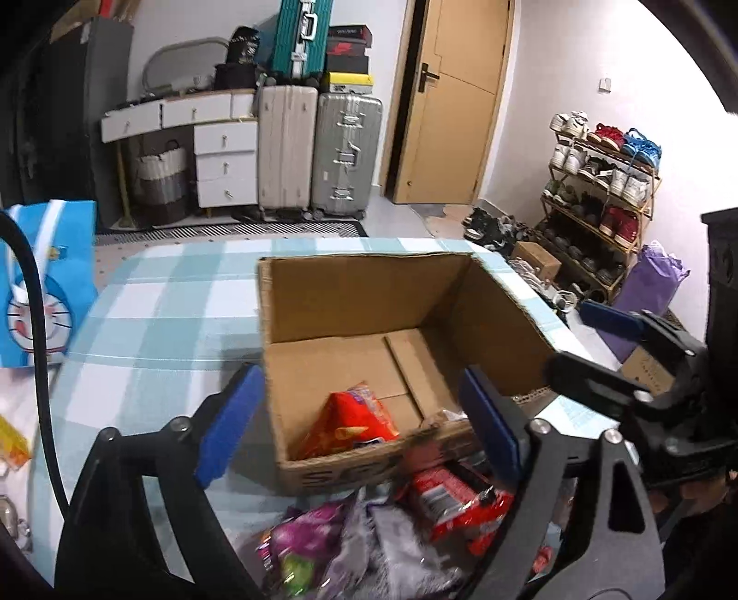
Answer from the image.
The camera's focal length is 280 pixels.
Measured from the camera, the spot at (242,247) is 52.0 cm away.
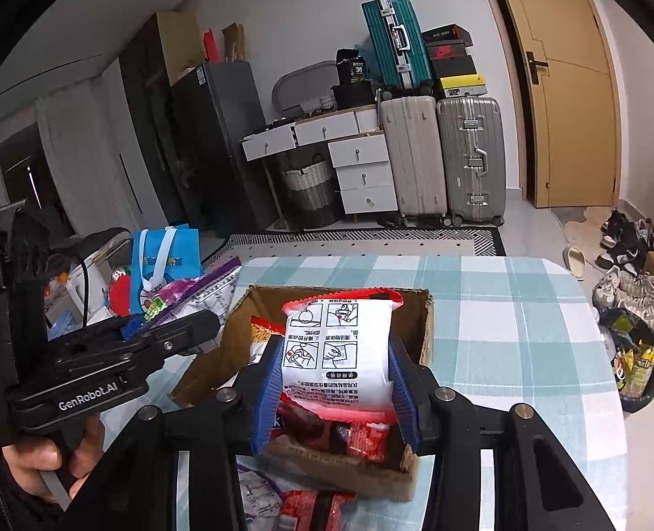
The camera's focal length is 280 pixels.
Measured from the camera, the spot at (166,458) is 5.4 cm away.
